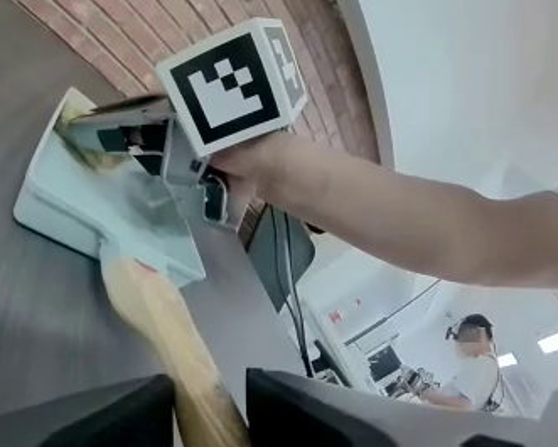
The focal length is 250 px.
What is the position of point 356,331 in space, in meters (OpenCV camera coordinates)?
(0.685, 0.887, 2.090)

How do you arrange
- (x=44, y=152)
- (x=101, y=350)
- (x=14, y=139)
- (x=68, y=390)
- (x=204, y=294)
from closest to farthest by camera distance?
(x=68, y=390), (x=101, y=350), (x=14, y=139), (x=44, y=152), (x=204, y=294)

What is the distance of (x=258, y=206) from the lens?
1.067m

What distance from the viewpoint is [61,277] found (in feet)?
0.350

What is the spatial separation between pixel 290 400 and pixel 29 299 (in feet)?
0.407

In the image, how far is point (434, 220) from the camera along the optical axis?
211 mm

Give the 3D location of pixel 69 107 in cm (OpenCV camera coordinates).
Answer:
(-18.6, -11.7, 17.7)

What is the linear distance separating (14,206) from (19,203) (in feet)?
0.058

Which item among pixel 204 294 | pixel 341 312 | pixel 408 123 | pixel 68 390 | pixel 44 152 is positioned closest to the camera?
pixel 68 390

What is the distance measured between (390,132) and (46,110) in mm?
1065

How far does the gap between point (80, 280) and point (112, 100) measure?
49.8 cm

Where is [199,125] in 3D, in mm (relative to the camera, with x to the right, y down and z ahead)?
(-47, -63, 151)

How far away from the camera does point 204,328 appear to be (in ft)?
0.742

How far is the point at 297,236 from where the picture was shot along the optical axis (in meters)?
1.111

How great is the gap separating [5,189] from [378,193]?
264mm

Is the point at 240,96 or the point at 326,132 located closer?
the point at 240,96

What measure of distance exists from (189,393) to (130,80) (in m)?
0.745

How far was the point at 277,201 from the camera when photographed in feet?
0.711

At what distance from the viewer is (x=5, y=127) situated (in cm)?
12.1

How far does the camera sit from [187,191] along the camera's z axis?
21.1 centimetres

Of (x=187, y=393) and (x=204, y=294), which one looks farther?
(x=204, y=294)

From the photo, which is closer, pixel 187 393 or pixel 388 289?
pixel 187 393

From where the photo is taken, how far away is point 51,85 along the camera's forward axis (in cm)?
23.1
